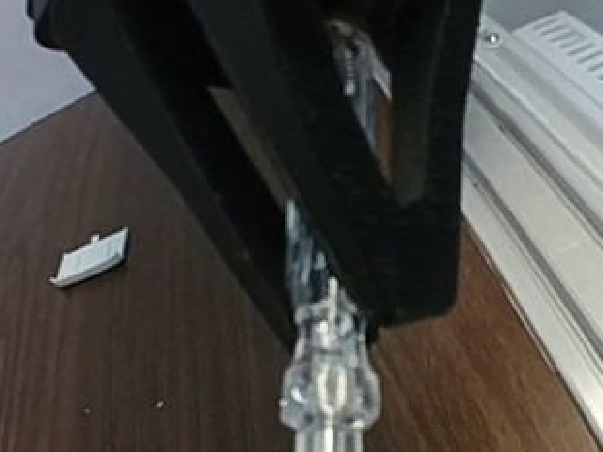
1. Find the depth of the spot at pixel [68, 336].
33.9 cm
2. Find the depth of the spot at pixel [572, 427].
19.2 cm
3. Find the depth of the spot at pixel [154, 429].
26.6 cm
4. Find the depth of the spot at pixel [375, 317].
8.3 cm
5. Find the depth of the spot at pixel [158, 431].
26.5 cm
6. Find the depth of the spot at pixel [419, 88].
10.0 cm
